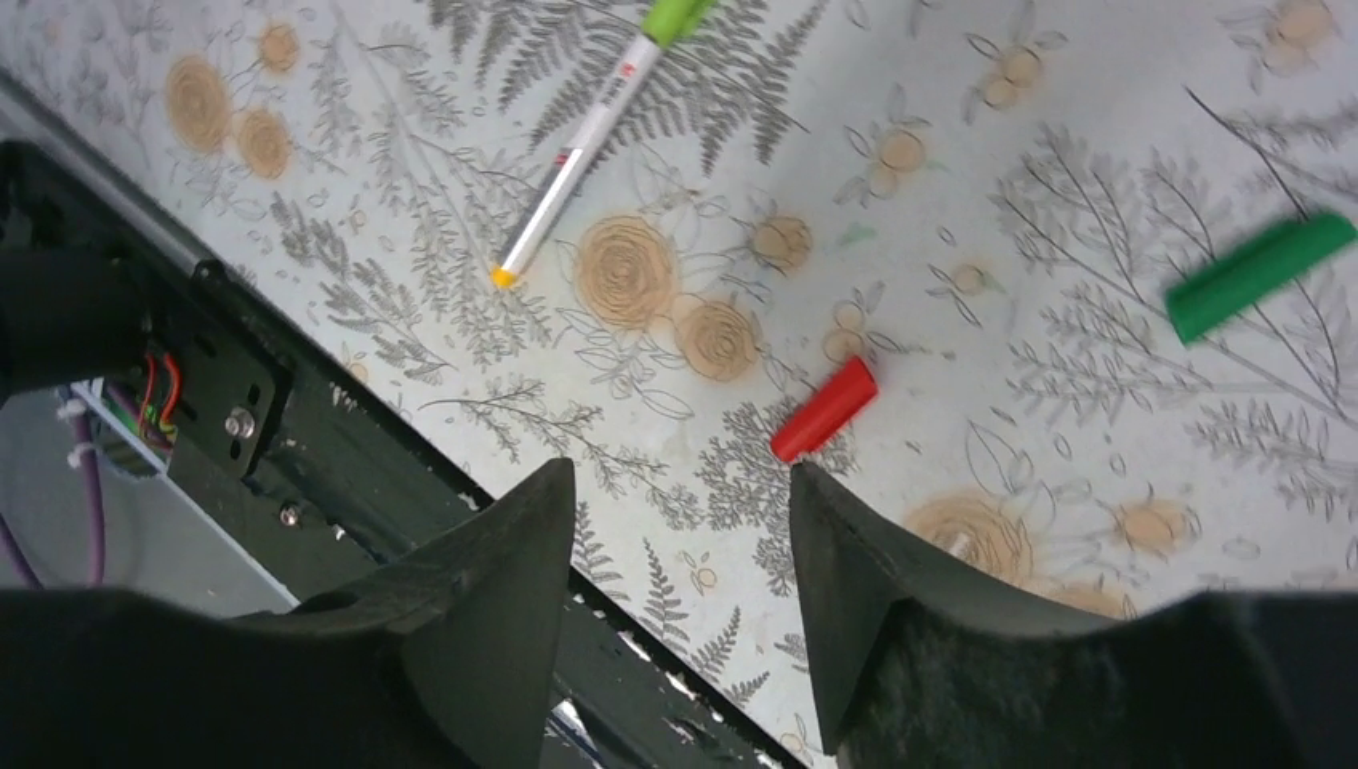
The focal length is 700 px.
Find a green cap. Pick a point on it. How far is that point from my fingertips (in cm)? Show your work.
Where the fingertips would meet: at (681, 474), depth ≈ 14.9 cm
Green cap: at (1219, 292), depth ≈ 17.6 cm
Forward = object depth - fingertip depth = 17.6 - 14.9 = 2.7 cm
Right of the fingertips ≈ 13.8 cm
Down from the fingertips ≈ -4.3 cm
Straight-line distance = √(forward² + right² + down²) = √(2.7² + 13.8² + (-4.3)²) = 14.7 cm
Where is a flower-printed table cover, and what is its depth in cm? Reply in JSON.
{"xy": [916, 185], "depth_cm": 20.4}
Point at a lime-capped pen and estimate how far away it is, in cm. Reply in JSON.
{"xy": [630, 79], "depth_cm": 21.8}
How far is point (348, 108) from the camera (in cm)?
27.1
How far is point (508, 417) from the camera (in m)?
0.279
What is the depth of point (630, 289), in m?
0.246
